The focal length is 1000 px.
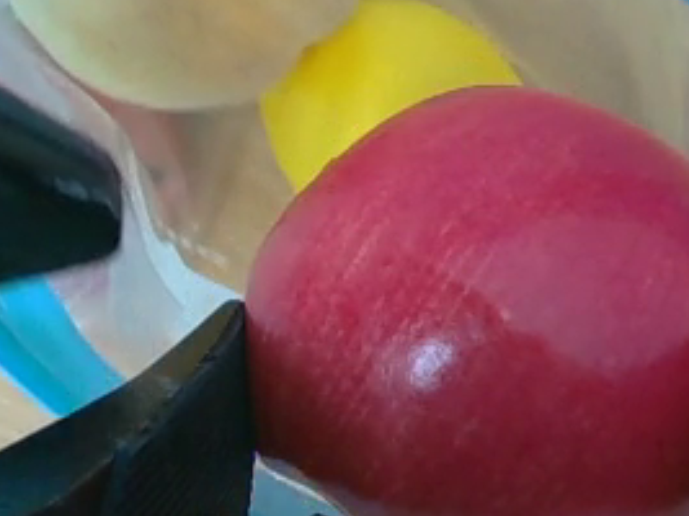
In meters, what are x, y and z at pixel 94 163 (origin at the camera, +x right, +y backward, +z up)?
(-0.030, -0.128, 0.012)

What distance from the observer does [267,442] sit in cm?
13.5

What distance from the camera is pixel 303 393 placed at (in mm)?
126

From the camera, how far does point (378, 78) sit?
0.755 feet

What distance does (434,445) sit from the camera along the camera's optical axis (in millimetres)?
117

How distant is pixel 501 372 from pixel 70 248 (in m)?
0.054

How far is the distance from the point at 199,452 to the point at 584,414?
0.045 m

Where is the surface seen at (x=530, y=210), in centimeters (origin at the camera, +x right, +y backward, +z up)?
(2.3, -12.0, 0.6)

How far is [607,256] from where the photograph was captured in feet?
0.389

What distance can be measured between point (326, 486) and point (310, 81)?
0.127m

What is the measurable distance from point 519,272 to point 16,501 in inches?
2.30

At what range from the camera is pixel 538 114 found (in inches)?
5.09

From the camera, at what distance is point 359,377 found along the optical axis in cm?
12.1

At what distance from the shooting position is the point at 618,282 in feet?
0.386

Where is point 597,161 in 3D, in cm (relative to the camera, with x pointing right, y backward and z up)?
(3.2, -12.5, 1.2)

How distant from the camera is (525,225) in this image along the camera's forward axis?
0.391 ft
